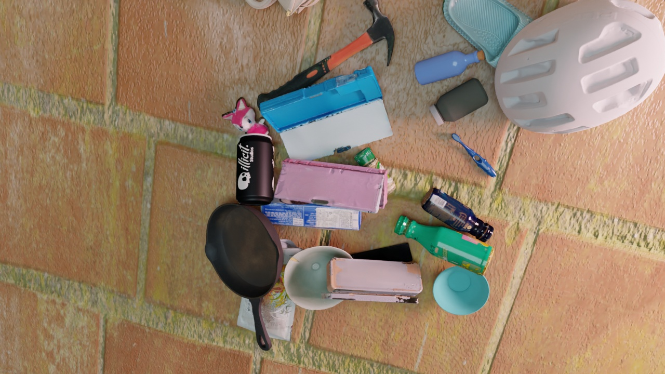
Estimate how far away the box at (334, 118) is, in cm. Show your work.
Endpoints: (272, 127), (381, 92)
True size ≈ 24.6 cm
Size in the image = √((381 − 272)² + (127 − 92)²) = 114 px
Focal length ≈ 480 px
Depth = focal length × true size ÷ size in the image = 480 × 24.6 ÷ 114 = 103.6 cm
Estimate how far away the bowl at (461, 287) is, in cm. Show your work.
Endpoints: (432, 290), (490, 291)
True size ≈ 12.9 cm
Size in the image = √((490 − 432)² + (291 − 290)²) = 58 px
Depth = focal length × true size ÷ size in the image = 480 × 12.9 ÷ 58 = 106.8 cm
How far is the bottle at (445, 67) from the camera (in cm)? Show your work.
Endpoints: (415, 75), (484, 54)
True size ≈ 14.0 cm
Size in the image = √((484 − 415)² + (75 − 54)²) = 72 px
Depth = focal length × true size ÷ size in the image = 480 × 14.0 ÷ 72 = 93.3 cm
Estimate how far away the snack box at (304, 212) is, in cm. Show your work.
Endpoints: (260, 209), (360, 221)
True size ≈ 22.7 cm
Size in the image = √((360 − 260)² + (221 − 209)²) = 101 px
Depth = focal length × true size ÷ size in the image = 480 × 22.7 ÷ 101 = 107.9 cm
